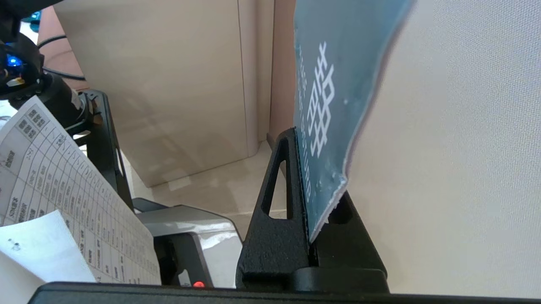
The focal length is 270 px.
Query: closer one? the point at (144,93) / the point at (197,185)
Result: the point at (144,93)
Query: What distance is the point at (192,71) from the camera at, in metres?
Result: roughly 0.722 metres
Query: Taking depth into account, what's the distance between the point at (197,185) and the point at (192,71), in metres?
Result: roughly 0.476 metres
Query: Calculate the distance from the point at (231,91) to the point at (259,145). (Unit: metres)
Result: roughly 0.317 metres
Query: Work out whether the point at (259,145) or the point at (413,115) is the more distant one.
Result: the point at (259,145)
